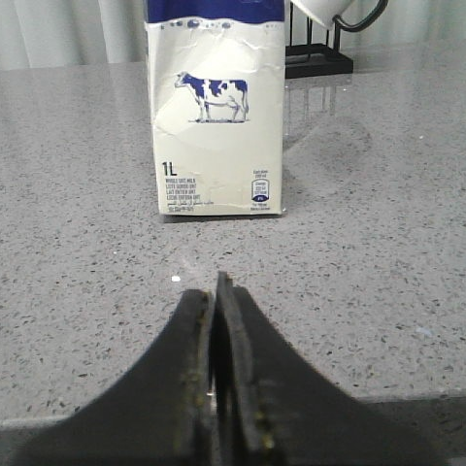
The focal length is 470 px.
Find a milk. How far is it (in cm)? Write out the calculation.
Location: (214, 116)
Endpoints: (149, 109), (282, 106)
Size in the image = sqrt((282 - 149)**2 + (109 - 106)**2) = 133 px
Real size ~ 7.2 cm
Distance = focal length * real size / size in the image = 470 * 7.2 / 133 = 25.4 cm
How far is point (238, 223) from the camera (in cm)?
28.6
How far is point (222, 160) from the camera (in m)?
0.269
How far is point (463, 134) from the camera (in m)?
0.388
